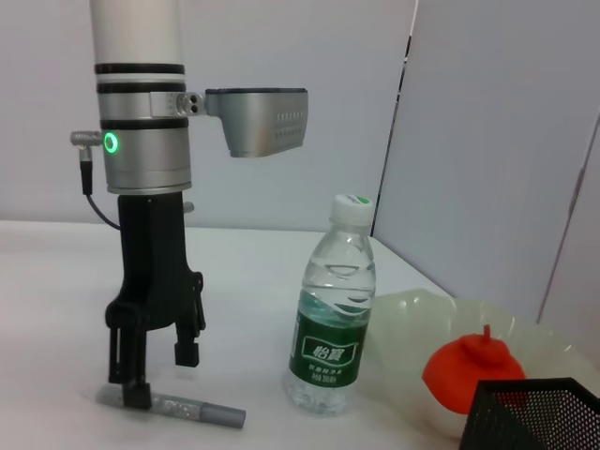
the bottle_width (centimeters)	5.7
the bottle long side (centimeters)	17.8
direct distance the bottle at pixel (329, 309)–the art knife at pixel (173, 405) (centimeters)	13.7
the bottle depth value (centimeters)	43.8
